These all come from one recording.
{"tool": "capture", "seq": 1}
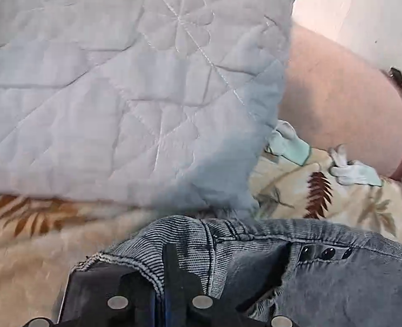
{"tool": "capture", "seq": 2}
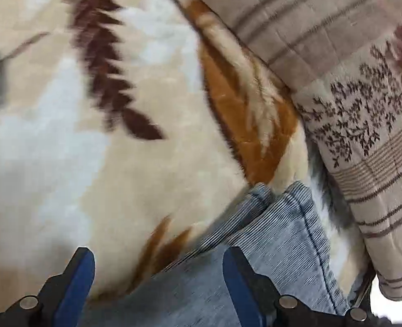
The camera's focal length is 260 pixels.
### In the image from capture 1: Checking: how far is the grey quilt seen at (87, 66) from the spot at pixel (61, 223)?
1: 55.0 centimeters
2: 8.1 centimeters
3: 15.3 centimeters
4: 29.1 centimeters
3

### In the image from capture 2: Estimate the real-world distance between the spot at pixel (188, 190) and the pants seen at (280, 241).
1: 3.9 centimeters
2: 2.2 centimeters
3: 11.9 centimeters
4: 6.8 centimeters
4

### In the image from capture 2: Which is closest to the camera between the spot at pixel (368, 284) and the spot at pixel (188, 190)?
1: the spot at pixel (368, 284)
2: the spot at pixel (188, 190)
2

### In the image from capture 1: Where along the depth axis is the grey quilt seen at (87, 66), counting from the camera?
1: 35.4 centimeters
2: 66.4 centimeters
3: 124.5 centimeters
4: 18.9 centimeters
4

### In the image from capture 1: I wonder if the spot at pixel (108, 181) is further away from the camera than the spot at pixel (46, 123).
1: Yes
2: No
1

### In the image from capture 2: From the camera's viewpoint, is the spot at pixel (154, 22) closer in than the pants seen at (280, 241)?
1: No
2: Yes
1

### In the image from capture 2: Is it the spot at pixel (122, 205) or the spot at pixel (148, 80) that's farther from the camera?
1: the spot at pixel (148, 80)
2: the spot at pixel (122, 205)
1

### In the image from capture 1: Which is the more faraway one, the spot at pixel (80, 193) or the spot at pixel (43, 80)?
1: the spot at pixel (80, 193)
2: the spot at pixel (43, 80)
1

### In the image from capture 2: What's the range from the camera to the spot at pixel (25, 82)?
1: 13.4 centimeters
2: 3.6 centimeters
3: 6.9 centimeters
1

